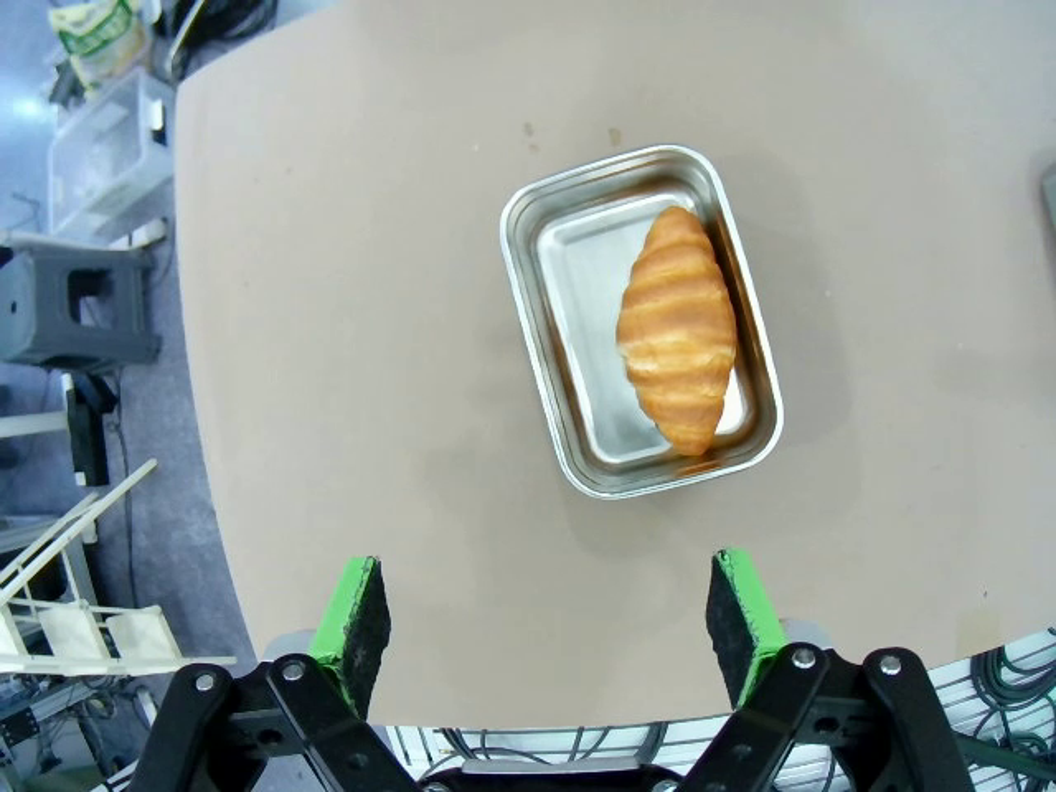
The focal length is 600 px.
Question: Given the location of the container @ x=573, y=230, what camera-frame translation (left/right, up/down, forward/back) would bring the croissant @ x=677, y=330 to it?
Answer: Left: 5.3 cm / up: 7.1 cm / forward: 5.0 cm

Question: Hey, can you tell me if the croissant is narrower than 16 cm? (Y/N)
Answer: Y

